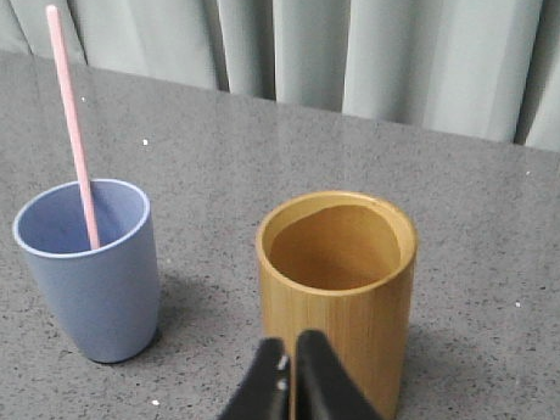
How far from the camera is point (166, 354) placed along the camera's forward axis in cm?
40.3

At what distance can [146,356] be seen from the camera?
40.3 centimetres

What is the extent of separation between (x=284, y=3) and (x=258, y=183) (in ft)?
0.71

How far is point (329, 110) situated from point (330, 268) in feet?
1.36

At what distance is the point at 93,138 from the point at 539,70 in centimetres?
46.9

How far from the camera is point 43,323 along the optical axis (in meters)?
0.43

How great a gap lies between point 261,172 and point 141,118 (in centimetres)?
18.3

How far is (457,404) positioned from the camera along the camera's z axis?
1.197ft

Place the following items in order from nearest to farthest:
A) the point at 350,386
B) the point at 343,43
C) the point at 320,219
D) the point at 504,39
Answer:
the point at 350,386
the point at 320,219
the point at 504,39
the point at 343,43

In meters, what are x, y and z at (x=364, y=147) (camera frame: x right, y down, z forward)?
(0.088, -0.064, 0.620)

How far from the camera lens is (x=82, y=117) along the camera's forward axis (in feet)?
2.28

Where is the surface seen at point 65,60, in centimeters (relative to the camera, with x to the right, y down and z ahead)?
(-13.0, -9.1, 36.9)

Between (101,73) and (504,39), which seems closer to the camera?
(504,39)

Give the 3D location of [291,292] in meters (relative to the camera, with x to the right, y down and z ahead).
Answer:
(0.005, 0.037, 0.268)

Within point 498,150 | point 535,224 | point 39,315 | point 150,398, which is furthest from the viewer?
point 498,150

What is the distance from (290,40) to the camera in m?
0.68

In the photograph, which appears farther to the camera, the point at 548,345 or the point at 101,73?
the point at 101,73

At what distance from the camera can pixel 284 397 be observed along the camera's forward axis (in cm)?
8.8

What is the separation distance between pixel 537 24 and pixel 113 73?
51.0 centimetres

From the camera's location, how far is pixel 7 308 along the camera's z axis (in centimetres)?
44.5

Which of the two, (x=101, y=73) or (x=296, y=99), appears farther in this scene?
(x=101, y=73)

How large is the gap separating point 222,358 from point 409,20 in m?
0.41

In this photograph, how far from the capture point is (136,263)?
35.4 centimetres
